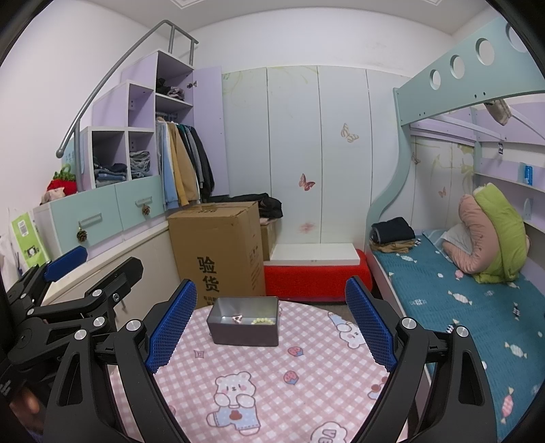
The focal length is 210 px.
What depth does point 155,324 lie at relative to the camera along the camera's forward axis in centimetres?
7.3

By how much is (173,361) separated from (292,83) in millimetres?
1784

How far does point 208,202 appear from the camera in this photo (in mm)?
1621

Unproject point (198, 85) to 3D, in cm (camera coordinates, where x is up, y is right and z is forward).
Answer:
(117.8, -58.1, 139.5)

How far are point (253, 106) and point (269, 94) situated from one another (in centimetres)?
16.2

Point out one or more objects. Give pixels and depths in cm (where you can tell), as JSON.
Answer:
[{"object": "pale bead bracelet", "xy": [263, 320]}, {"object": "pink checked cloth", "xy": [272, 381], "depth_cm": 30.7}, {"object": "large cardboard box", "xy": [218, 250], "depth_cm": 105.9}, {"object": "bunk bed", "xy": [459, 300]}, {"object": "small pinkish trinket", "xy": [237, 318], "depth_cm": 47.9}]

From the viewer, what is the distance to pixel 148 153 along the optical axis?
3.629 feet

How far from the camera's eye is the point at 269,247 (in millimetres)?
1507

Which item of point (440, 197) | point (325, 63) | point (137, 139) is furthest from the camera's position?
point (440, 197)

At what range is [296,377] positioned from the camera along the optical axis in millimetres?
310

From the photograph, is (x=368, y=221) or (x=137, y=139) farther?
(x=368, y=221)

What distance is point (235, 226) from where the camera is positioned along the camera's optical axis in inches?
39.22

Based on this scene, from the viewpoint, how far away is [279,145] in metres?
1.550

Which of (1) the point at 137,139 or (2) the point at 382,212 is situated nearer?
(1) the point at 137,139

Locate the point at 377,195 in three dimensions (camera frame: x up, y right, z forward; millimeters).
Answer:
(252, 872, 1510)

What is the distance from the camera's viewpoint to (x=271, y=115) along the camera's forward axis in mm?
1484

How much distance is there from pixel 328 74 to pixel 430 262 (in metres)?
1.575

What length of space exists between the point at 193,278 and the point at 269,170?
3.244ft
